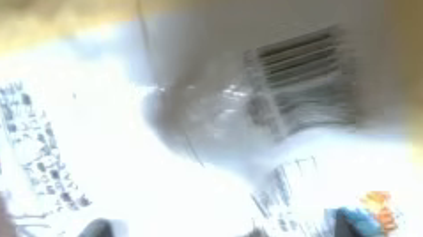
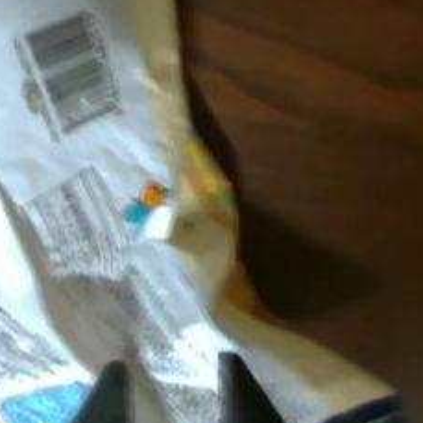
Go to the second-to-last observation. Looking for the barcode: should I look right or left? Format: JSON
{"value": "right"}
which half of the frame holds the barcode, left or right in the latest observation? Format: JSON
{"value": "left"}
